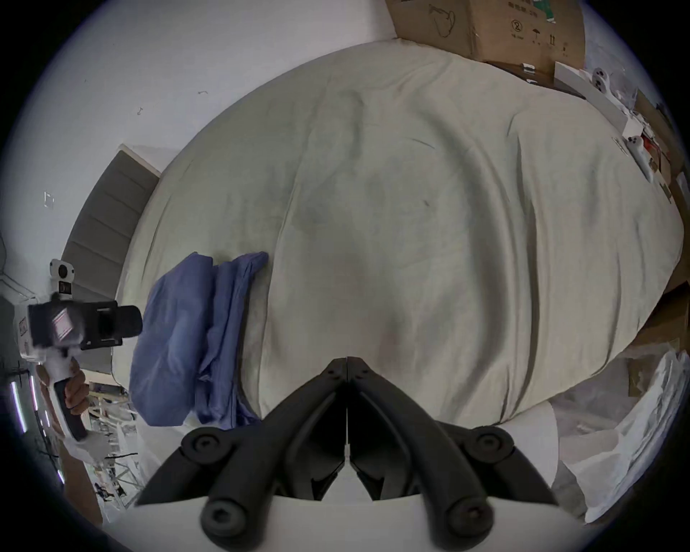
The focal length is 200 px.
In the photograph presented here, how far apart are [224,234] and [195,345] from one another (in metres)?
0.156

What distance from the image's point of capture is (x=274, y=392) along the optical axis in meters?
0.147

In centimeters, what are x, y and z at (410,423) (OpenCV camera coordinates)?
(2.1, 4.6, 5.1)

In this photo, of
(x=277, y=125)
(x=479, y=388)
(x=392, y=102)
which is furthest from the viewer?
(x=277, y=125)

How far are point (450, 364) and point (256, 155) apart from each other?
0.382 metres

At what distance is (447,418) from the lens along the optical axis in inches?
4.05

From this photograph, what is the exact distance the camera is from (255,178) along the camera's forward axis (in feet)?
0.843

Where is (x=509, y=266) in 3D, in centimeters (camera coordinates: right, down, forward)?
(11.9, -0.7, 11.6)

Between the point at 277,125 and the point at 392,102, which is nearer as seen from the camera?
the point at 392,102

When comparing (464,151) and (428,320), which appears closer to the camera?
(428,320)

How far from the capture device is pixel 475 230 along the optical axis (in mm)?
134

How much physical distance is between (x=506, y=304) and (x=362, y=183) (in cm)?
16.1

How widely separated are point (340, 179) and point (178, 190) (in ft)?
1.760

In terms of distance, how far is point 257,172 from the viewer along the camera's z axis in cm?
26.0

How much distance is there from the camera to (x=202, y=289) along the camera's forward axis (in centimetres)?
15.2

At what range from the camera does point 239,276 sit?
0.560 feet

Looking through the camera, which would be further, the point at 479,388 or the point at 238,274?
the point at 238,274

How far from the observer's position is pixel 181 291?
149 mm

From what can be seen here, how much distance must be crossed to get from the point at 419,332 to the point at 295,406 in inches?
3.75

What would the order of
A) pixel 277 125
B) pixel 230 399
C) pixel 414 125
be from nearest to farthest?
pixel 230 399, pixel 414 125, pixel 277 125

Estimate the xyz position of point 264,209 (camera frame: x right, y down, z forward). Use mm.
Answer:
(-96, -80, 222)

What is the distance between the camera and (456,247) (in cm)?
13.6

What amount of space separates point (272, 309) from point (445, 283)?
0.465ft
